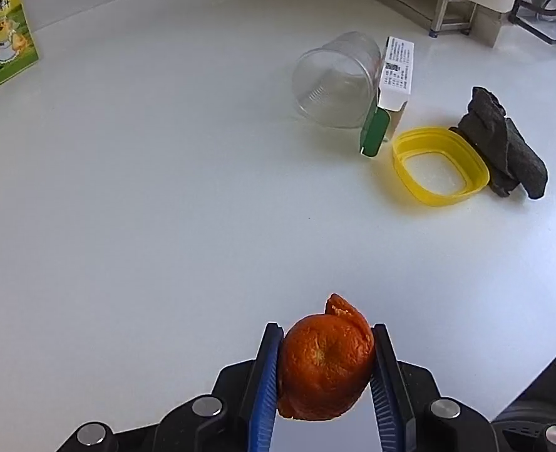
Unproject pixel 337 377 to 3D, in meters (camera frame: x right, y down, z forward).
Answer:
(0.016, 0.043, 0.101)

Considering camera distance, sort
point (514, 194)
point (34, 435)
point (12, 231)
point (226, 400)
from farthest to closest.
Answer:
1. point (514, 194)
2. point (12, 231)
3. point (34, 435)
4. point (226, 400)

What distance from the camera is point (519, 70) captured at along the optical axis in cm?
40.8

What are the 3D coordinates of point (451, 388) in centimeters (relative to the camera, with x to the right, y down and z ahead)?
(9.7, 9.2, 18.7)

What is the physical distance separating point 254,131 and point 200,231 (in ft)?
0.341

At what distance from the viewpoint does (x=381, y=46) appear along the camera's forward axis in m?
0.407

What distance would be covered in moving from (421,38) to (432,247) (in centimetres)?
33.0

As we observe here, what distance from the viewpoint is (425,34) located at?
1.438ft

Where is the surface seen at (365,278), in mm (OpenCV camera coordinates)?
(54, 32, 230)

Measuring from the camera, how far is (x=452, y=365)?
0.641 ft

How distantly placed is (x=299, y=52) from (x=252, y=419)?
1.276 feet

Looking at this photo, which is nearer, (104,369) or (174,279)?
(104,369)

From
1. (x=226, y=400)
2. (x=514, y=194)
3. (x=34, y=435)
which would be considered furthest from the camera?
(x=514, y=194)

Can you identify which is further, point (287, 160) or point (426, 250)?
point (287, 160)

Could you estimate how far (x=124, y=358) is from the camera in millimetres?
200

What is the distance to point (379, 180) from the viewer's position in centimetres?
27.8

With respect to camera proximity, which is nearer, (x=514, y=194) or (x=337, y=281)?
(x=337, y=281)

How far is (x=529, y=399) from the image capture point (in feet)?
0.765

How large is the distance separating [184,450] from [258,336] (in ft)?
0.475

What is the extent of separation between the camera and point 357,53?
0.286 m

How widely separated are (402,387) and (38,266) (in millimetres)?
250

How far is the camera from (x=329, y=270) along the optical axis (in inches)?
9.21

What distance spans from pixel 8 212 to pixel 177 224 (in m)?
0.158
